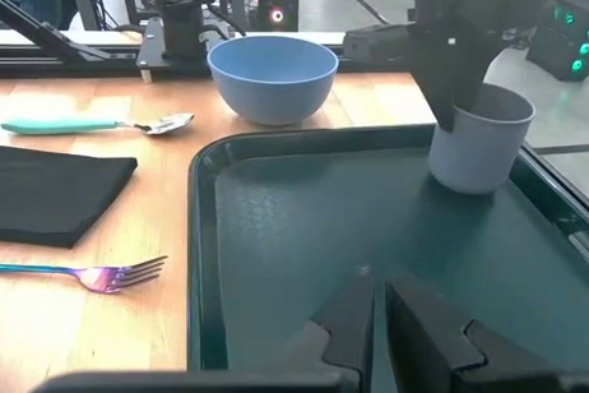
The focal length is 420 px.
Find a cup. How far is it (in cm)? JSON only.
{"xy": [479, 143], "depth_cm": 38.8}
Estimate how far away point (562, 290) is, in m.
0.334
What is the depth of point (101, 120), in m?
0.454
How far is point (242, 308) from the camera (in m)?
0.295
